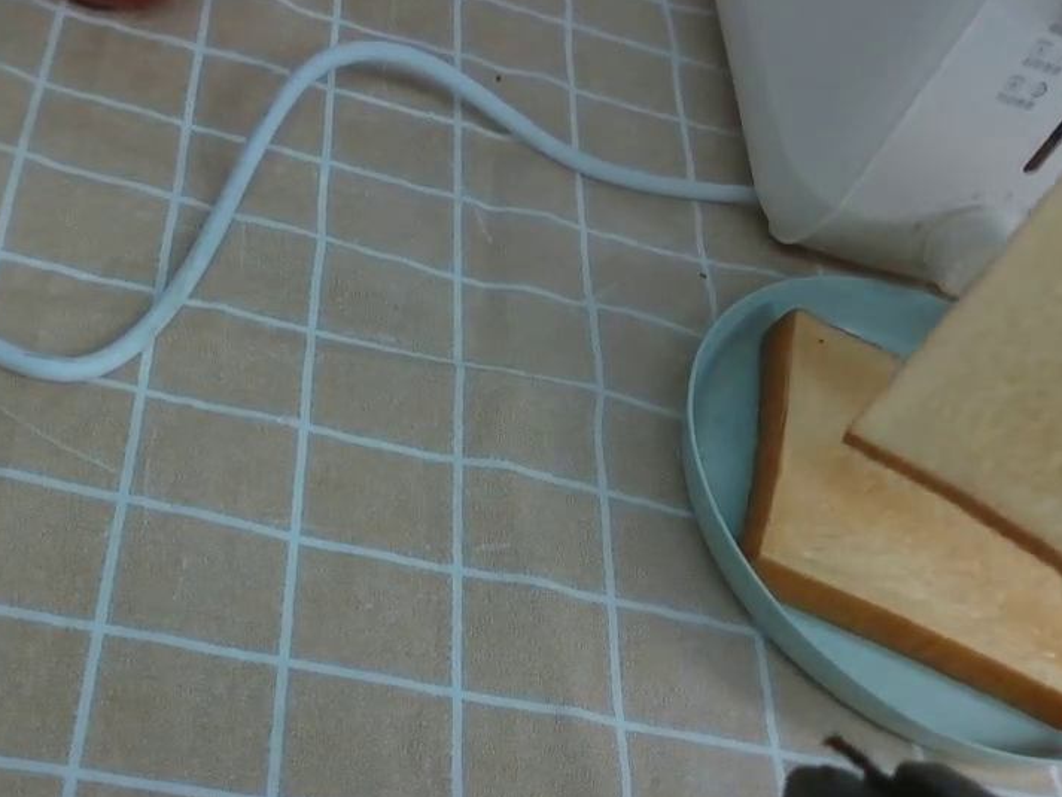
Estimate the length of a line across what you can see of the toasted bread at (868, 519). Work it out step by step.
True size: about 12.6 cm
Edges: (763, 387), (1020, 709)
Size in the image = sqrt((1020 - 763)^2 + (709 - 387)^2) = 412 px
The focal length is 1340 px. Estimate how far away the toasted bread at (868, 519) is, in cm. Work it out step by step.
Distance from the camera = focal length * true size / size in the image = 1340 * 12.6 / 412 = 41.0 cm
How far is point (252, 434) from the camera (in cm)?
38.9
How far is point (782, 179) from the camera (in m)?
0.475
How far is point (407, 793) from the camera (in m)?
0.343
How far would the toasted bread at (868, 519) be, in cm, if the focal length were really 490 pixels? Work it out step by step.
Distance from the camera = focal length * true size / size in the image = 490 * 12.6 / 412 = 15.0 cm
